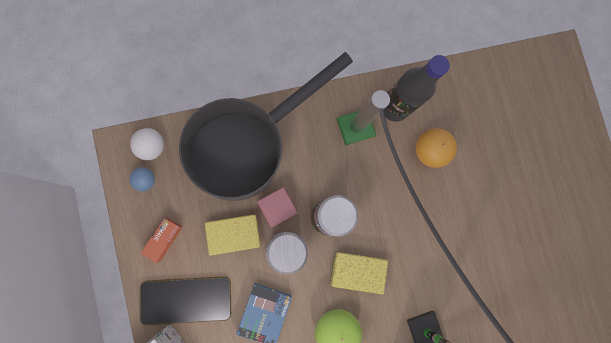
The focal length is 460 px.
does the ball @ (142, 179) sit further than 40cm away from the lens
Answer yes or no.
yes
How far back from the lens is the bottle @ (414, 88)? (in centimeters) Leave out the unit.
73.9
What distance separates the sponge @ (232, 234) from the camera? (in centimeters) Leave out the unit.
81.5
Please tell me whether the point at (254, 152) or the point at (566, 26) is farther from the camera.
point at (566, 26)
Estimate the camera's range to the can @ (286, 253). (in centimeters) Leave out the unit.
72.9
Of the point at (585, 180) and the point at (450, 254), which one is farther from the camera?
point at (585, 180)
